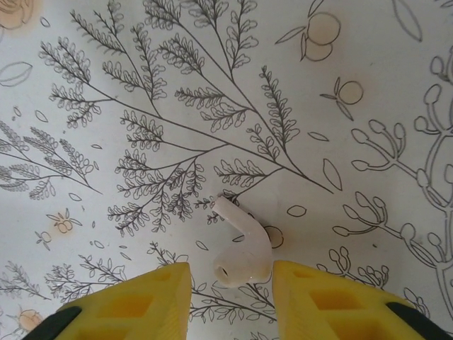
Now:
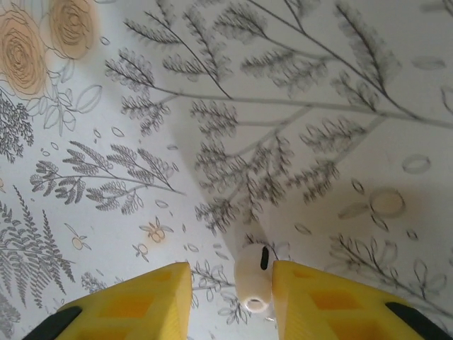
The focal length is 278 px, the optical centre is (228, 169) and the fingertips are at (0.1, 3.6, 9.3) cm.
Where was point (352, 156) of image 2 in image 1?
[251, 193]
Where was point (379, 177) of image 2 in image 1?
[269, 214]
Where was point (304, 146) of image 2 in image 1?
[215, 175]
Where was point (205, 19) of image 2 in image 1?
[151, 39]
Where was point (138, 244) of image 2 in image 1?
[41, 231]
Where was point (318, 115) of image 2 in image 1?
[231, 152]
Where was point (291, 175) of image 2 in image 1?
[200, 197]
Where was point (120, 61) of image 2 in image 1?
[58, 48]
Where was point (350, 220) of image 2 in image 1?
[241, 245]
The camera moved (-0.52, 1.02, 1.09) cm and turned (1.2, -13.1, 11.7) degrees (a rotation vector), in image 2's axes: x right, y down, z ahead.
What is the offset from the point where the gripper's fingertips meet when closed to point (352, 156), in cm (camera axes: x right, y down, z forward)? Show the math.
Match in image 1: (251, 193)
Lens distortion: small
Corrected for the turn = (251, 193) rotated by (-1.2, 13.1, -11.7) degrees = (322, 188)
Disparity in y = 188 - 156 = 32 px
Pixels from centre = 188 - 169 = 19 px
Depth = (focal length * move down - pixels from centre * move ahead) / disparity = (278 * 1.02 - 19 * 1.09) / 32 = (283.56 - 20.71) / 32 = 262.85 / 32 = 8.2 cm
Right of the camera = (x - centre x) * depth / focal length = (352 - 228) * 8.2 / 278 = 3.7 cm
Down from the camera = (y - centre y) * depth / focal length = (156 - 169) * 8.2 / 278 = -0.4 cm
Offset = (right, down, depth) - fingertips = (3.7, -0.4, 8.2) - (0.1, 3.6, 9.3) = (3.6, -4.0, -1.1) cm
Between the fingers? no
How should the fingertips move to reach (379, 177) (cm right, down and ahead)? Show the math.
Match in image 1: (269, 214)
Lens distortion: small
Corrected for the turn = (269, 214) rotated by (-1.2, 13.1, -11.7) degrees = (347, 206)
Disparity in x = 347 - 379 = -32 px
Pixels from centre = 347 - 228 = 119 px
Depth = (focal length * move right - pixels from centre * move ahead) / disparity = (278 * (-0.52) - 119 * 1.09) / (-32) = (-144.56 - 129.71) / (-32) = -274.27 / (-32) = 8.6 cm
Right of the camera = (x - centre x) * depth / focal length = (379 - 228) * 8.6 / 278 = 4.7 cm
Down from the camera = (y - centre y) * depth / focal length = (177 - 169) * 8.6 / 278 = 0.2 cm
Offset = (right, down, depth) - fingertips = (4.7, 0.2, 8.6) - (0.1, 3.6, 9.3) = (4.6, -3.4, -0.7) cm
Between the fingers? no
